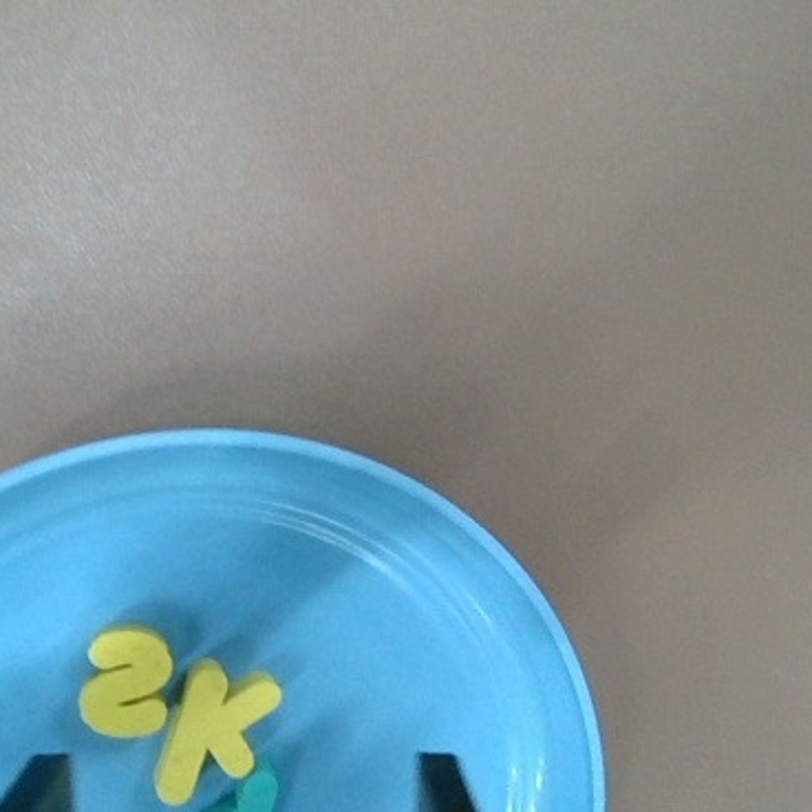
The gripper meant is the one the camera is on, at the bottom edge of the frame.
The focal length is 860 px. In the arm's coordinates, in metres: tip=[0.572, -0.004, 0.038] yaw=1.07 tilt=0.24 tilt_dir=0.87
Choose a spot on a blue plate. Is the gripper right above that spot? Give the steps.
Blue plate: at (283, 557)
Spot straight below the gripper: (217, 715)
Error right in the picture ≈ 0.017 m
Error up in the picture ≈ 0.036 m
Picture right, in the arm's axes = (cos(yaw), sin(yaw)) = (cos(1.07), sin(1.07)) = (0.480, 0.877)
Picture up, in the arm's axes = (-sin(yaw), cos(yaw)) = (-0.877, 0.480)
Move = error right · picture right + error up · picture up = 0.017 · (0.480, 0.877) + 0.036 · (-0.877, 0.480) = (-0.023, 0.032) m
New position = tip + move = (0.572, -0.004) + (-0.023, 0.032) = (0.549, 0.028) m
Length of the move = √((-0.023)² + 0.032²) = 0.039 m
Lined up (within 0.02 m)? 0.039 ≥ 0.02, so no
